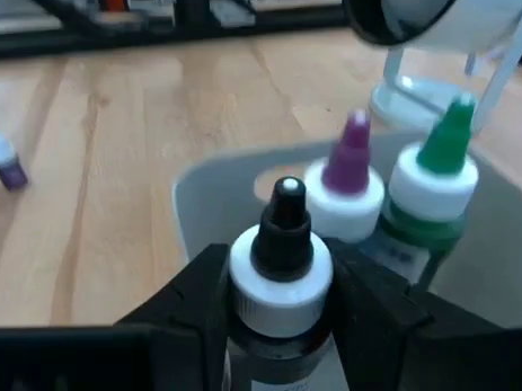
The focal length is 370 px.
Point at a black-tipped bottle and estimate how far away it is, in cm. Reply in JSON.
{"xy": [281, 250], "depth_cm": 8.0}
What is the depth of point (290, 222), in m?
0.08
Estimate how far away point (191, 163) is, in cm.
29.8
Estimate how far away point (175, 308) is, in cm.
6.4
